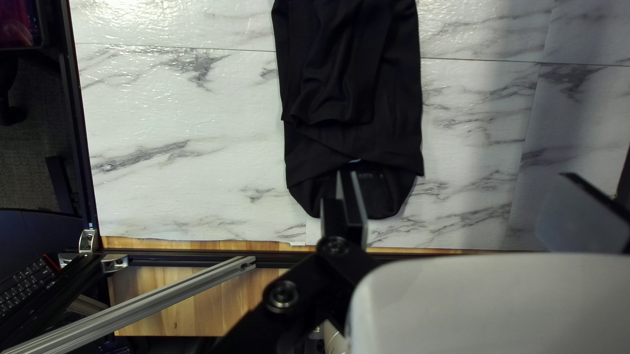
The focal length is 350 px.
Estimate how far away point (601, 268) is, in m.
0.076
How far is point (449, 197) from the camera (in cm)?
51.3
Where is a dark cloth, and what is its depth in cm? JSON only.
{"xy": [346, 39], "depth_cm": 41.4}
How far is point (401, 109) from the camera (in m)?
0.458
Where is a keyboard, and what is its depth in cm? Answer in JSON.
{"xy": [14, 286], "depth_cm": 70.7}
